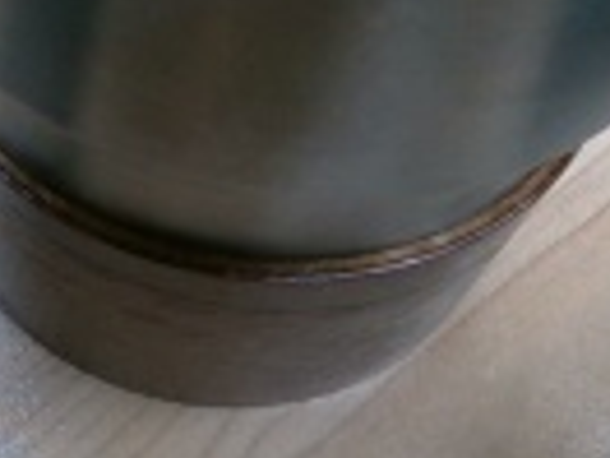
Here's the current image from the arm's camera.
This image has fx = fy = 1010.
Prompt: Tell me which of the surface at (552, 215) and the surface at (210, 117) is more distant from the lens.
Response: The surface at (552, 215).

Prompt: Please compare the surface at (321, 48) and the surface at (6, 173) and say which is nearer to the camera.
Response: The surface at (321, 48).

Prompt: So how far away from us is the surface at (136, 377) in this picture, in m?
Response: Roughly 0.101m.

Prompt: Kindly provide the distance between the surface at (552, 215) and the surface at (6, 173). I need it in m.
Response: Roughly 0.072m.

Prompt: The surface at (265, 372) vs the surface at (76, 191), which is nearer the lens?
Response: The surface at (76, 191).

